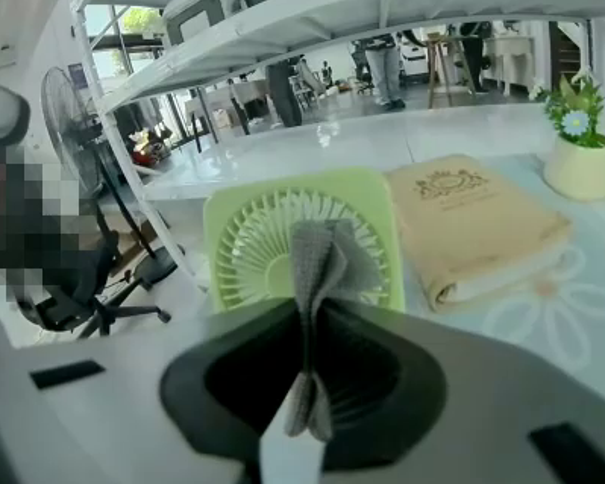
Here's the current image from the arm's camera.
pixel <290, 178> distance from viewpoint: 14.0 cm
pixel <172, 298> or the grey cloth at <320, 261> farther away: Pixel <172, 298>
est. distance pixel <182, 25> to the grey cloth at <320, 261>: 86.2 cm
